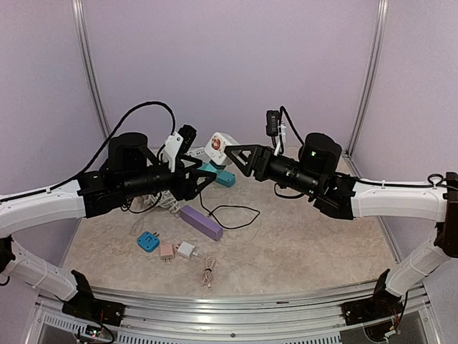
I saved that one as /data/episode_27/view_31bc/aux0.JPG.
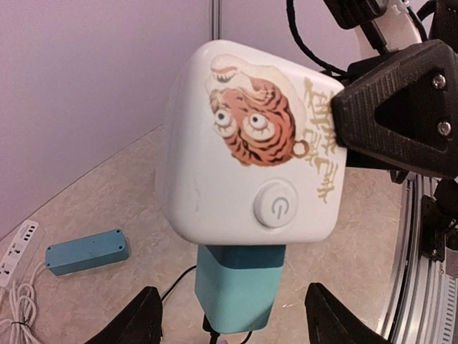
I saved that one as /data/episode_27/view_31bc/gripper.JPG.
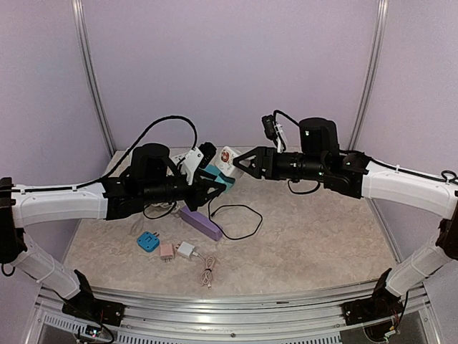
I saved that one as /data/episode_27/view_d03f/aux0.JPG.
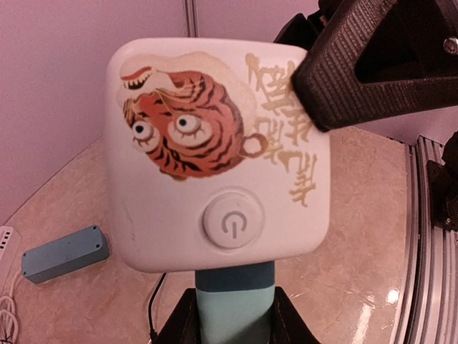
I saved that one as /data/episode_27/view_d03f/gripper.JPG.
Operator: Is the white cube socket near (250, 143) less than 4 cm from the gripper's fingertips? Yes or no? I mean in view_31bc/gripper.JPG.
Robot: No.
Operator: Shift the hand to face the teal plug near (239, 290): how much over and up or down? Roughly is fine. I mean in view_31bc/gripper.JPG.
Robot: It needs 0 cm right and 1 cm up.
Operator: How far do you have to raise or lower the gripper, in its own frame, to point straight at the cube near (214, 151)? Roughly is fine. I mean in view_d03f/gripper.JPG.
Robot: Moving 7 cm up aligns it.
